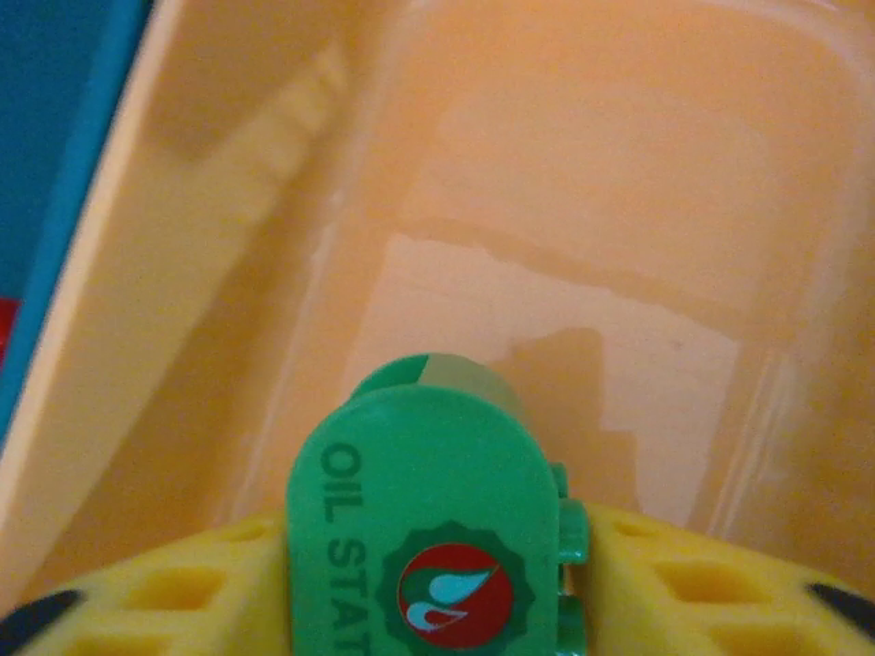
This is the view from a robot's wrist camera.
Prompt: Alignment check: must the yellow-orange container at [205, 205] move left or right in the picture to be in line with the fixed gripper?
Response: Right

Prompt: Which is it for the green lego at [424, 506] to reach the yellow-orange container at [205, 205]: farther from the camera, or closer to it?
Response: Farther

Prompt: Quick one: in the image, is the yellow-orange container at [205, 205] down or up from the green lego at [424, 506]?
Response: Up

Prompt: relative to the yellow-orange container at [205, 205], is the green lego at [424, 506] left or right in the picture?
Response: Right

